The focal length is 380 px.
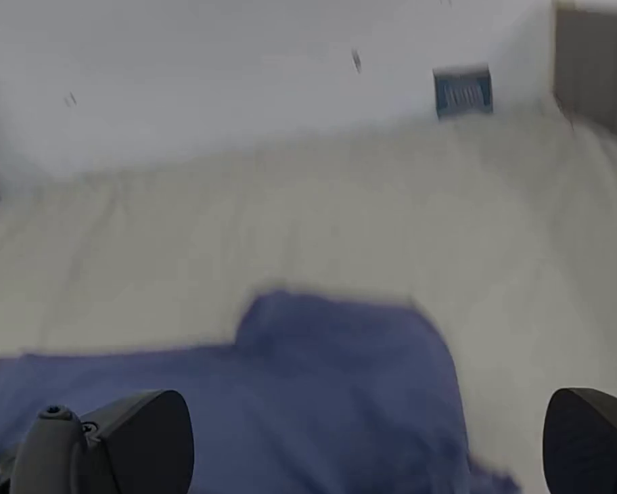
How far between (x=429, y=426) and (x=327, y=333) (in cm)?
15.1

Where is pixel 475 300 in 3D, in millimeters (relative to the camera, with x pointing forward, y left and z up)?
(413, -191, -65)

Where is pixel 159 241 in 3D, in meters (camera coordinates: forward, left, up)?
(0.679, 0.275, 0.007)

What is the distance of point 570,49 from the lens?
0.742m

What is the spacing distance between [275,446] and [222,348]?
14.4cm

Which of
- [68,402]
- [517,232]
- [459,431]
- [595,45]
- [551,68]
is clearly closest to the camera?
[459,431]

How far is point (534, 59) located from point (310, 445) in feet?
3.884

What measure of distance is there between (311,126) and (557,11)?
0.812m

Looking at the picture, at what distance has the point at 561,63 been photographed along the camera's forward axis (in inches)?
31.54

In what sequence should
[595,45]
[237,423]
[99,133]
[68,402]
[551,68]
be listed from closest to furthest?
1. [237,423]
2. [68,402]
3. [595,45]
4. [551,68]
5. [99,133]

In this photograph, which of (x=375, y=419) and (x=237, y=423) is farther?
(x=237, y=423)

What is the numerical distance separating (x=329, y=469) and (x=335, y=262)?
287 millimetres

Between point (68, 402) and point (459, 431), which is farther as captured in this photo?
point (68, 402)

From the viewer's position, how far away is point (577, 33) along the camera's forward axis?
2.280 feet

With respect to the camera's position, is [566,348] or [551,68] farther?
[551,68]

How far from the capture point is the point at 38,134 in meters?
1.198

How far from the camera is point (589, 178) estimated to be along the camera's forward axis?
534 mm

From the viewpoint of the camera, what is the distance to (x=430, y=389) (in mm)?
333

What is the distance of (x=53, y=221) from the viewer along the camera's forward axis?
87.7cm

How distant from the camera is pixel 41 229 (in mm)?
856

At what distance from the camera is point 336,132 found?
3.459 ft

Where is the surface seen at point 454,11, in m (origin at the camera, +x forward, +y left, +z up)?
(0.892, -0.396, 0.669)

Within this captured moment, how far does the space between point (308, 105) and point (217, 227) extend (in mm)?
584
